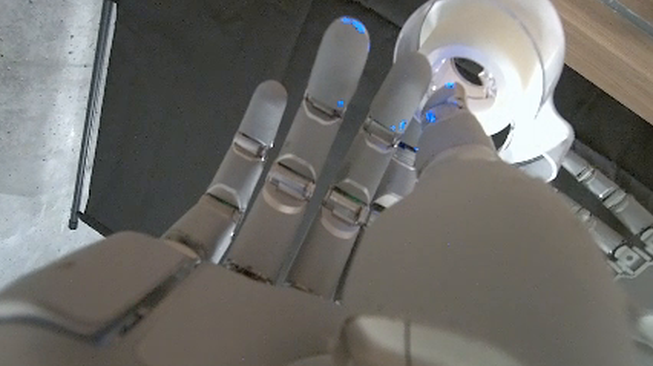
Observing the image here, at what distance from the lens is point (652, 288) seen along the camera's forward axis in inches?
10.22

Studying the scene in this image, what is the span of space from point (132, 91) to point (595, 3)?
32.58 inches

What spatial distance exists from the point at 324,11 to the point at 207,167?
1.319ft

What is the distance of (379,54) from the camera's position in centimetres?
65.3

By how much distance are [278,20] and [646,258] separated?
632 mm

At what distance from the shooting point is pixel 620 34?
1.159 feet

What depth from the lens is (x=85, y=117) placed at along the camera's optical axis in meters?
0.84

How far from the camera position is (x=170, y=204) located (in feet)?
2.80

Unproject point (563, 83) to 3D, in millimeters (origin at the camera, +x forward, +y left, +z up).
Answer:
(595, -402, 154)

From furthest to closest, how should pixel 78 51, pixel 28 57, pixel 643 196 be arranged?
pixel 78 51
pixel 28 57
pixel 643 196

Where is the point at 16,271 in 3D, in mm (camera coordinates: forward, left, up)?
(947, 885, -236)

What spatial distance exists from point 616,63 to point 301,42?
0.48 meters

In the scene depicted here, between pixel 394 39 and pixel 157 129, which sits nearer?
pixel 394 39

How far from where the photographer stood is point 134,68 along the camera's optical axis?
0.77 metres

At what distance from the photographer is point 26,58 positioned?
2.271 ft

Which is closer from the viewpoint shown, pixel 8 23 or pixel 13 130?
pixel 8 23

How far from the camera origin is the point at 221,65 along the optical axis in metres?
0.72

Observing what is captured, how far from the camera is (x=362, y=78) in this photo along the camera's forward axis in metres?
0.67

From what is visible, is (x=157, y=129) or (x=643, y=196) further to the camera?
(x=157, y=129)

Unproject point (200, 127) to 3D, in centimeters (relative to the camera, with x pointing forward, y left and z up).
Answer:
(77.2, 28.4, 11.1)

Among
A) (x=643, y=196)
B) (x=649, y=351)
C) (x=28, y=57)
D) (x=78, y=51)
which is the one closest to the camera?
(x=649, y=351)

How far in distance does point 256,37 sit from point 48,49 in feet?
1.45

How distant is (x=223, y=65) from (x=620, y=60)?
0.64 metres
